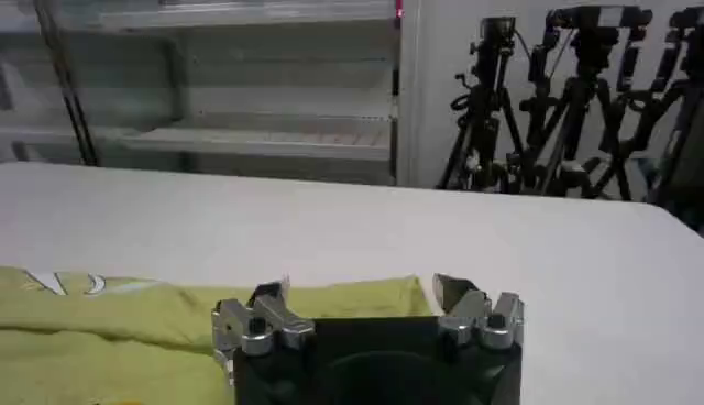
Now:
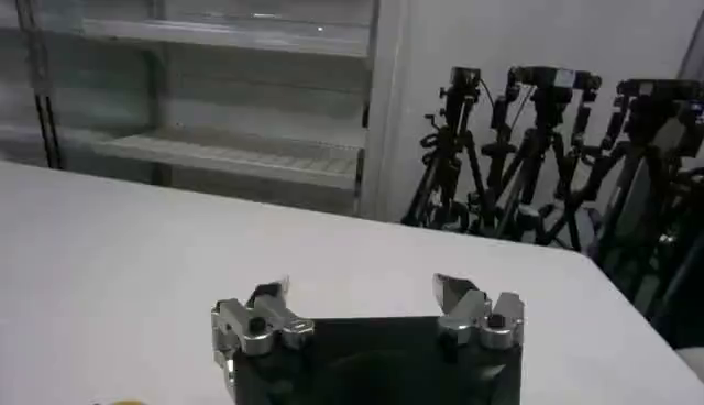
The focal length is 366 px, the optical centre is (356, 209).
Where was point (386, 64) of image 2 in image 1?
[408, 25]
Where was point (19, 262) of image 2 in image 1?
[76, 261]
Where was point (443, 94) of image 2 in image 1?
[474, 49]
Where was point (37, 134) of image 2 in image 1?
[71, 136]
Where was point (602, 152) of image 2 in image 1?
[652, 95]
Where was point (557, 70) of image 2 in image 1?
[600, 9]
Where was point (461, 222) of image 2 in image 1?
[500, 185]
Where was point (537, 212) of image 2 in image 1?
[581, 168]
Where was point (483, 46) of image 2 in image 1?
out of view
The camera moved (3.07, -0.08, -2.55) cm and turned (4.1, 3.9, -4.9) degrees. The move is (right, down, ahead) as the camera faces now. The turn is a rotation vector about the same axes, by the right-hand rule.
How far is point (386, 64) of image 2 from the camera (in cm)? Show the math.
In image 1: (408, 25)
Lens distortion: small
Without the rotation = (408, 25) rotated by (-4.1, -3.9, 4.9) degrees = (395, 62)
Shift in x = 395 - 386 = 9 px, too small to triangulate
Depth ≈ 127.8 cm
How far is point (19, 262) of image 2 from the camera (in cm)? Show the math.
In image 1: (76, 261)
Lens distortion: small
Without the rotation = (76, 261) rotated by (-4.1, -3.9, 4.9) degrees = (26, 265)
Shift in x = 26 - 19 = 7 px, too small to triangulate
Depth ≈ 41.0 cm
